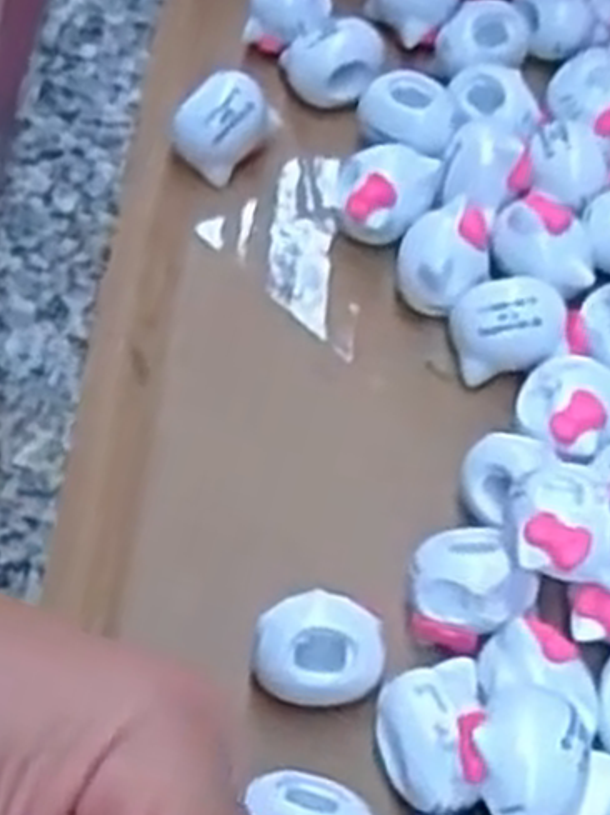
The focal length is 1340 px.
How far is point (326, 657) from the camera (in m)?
0.25
